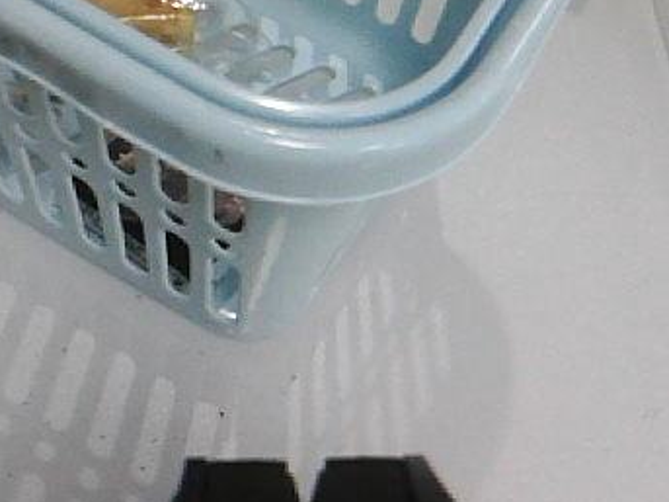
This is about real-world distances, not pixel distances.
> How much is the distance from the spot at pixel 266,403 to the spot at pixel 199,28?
18.7 centimeters
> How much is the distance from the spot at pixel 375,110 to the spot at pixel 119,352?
19.8 centimeters
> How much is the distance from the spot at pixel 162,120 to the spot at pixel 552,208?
27.4 centimeters
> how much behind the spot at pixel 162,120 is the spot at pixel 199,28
24.3 centimeters
